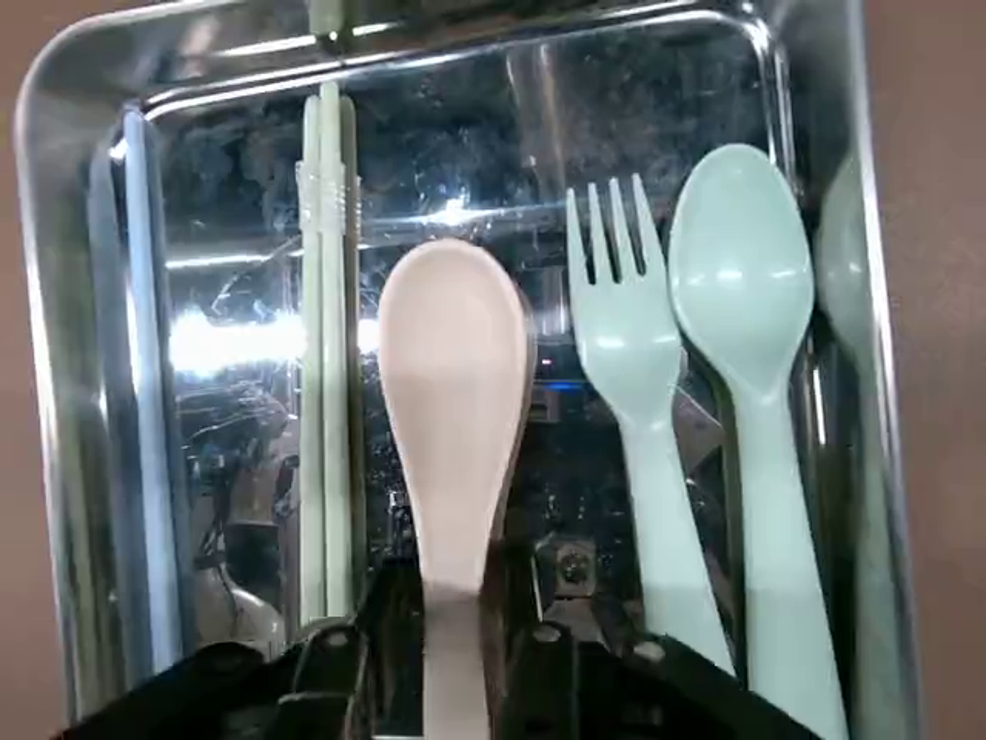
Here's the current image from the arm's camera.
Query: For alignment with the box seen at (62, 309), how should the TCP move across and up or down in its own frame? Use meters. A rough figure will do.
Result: Move the gripper 0.11 m to the left and 0.07 m up.
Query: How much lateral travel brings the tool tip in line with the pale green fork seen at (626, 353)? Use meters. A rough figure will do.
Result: Close to 0.04 m to the right.
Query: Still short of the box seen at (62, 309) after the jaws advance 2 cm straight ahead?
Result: no
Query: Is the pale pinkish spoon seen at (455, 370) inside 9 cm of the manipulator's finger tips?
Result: yes
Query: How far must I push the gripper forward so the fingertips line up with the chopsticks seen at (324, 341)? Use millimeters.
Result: About 12 mm.
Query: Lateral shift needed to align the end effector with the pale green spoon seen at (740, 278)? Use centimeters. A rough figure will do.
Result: Estimate: 6 cm to the right.
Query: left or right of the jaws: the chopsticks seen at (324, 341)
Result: Pretty sure it's left.
